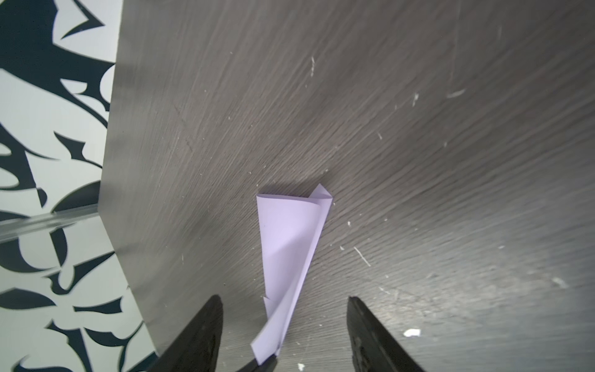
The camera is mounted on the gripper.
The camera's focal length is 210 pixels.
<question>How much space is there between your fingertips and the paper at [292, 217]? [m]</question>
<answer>0.097 metres.</answer>
